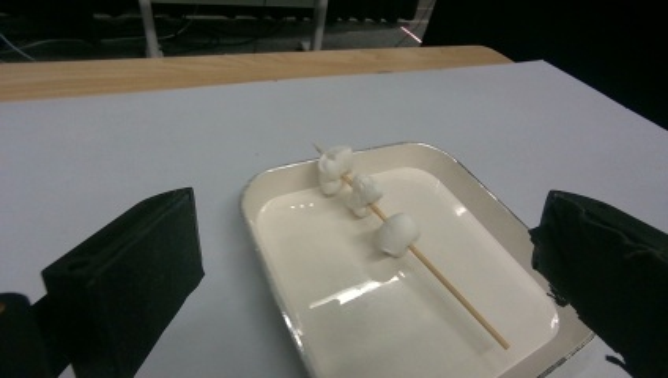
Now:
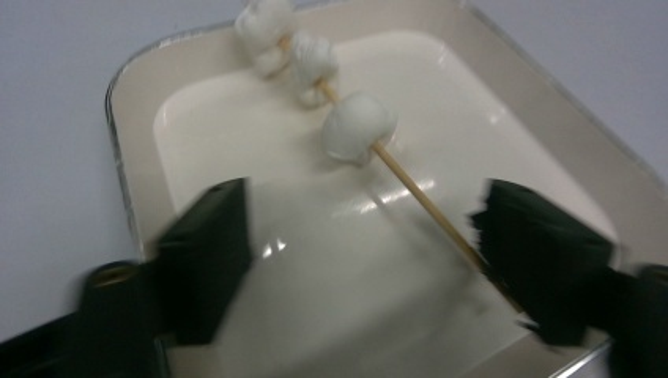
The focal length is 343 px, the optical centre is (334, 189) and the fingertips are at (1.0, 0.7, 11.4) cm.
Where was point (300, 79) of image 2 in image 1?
[360, 201]
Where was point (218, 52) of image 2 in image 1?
[297, 177]
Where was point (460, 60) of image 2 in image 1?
[447, 189]
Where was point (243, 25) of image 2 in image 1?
[324, 166]
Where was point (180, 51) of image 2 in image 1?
[276, 175]
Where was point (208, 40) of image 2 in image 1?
[294, 169]
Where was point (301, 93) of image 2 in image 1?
[358, 209]
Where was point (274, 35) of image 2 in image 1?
[341, 172]
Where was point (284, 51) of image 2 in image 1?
[344, 180]
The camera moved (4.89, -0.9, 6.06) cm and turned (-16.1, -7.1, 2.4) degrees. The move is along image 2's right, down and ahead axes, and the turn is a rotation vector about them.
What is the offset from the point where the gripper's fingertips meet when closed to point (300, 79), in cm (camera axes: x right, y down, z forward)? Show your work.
In image 1: (360, 201)
Lens distortion: small
Without the rotation = (360, 201) rotated by (16.1, 7.1, -2.4) degrees = (404, 100)
Shift in x = 404 - 300 = 104 px
Pixels from centre = 404 - 334 = 70 px
Depth = (focal length * move right - pixels from centre * move ahead) / shift = (343 * 4.89 - 70 * 6.06) / 104 = (1677.27 - 424.2) / 104 = 1253.07 / 104 = 12.0 cm
Right of the camera = (x - centre x) * depth / focal length = (300 - 334) * 12.0 / 343 = -1.2 cm
Down from the camera = (y - centre y) * depth / focal length = (79 - 189) * 12.0 / 343 = -3.8 cm
From the fingertips = (right, down, depth) - fingertips = (-1.2, -3.8, 12.0) - (1.0, 0.7, 11.4) = (-2.2, -4.5, 0.6) cm
Between the fingers? no
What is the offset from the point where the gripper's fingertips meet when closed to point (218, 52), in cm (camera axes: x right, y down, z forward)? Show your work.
In image 1: (297, 177)
Lens distortion: small
Without the rotation = (297, 177) rotated by (16.1, 7.1, -2.4) degrees = (337, 78)
Shift in x = 337 - 218 = 119 px
Pixels from centre = 337 - 334 = 3 px
Depth = (focal length * move right - pixels from centre * move ahead) / shift = (343 * 4.89 - 3 * 6.06) / 119 = (1677.27 - 18.18) / 119 = 1659.09 / 119 = 13.9 cm
Right of the camera = (x - centre x) * depth / focal length = (218 - 334) * 13.9 / 343 = -4.7 cm
Down from the camera = (y - centre y) * depth / focal length = (52 - 189) * 13.9 / 343 = -5.6 cm
From the fingertips = (right, down, depth) - fingertips = (-4.7, -5.6, 13.9) - (1.0, 0.7, 11.4) = (-5.7, -6.3, 2.5) cm
Between the fingers? no
